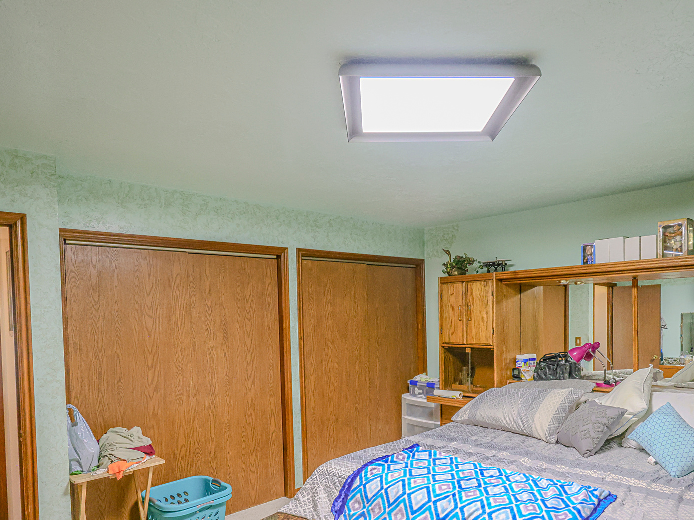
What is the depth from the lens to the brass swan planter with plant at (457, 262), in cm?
432.4
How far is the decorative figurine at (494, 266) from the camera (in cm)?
421.9
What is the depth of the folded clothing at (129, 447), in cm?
288.7
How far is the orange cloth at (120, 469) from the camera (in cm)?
270.3
